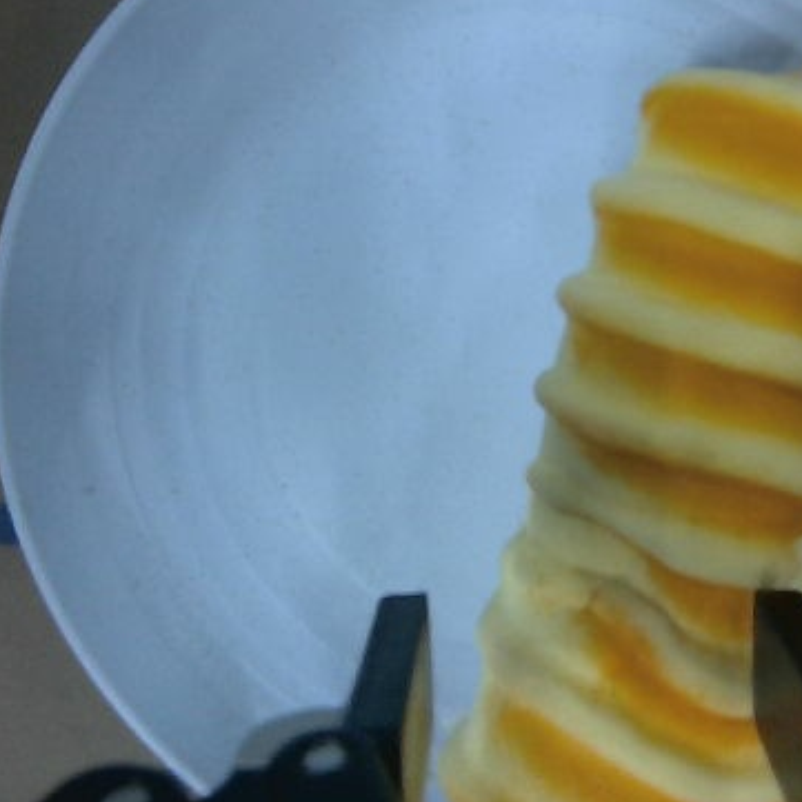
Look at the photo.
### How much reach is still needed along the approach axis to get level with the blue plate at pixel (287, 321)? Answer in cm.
5.4 cm or so.

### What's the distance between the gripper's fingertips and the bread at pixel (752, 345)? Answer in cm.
Roughly 5.4 cm.

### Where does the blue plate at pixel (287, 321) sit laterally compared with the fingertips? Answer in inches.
For the blue plate at pixel (287, 321): 2.3 in to the left.

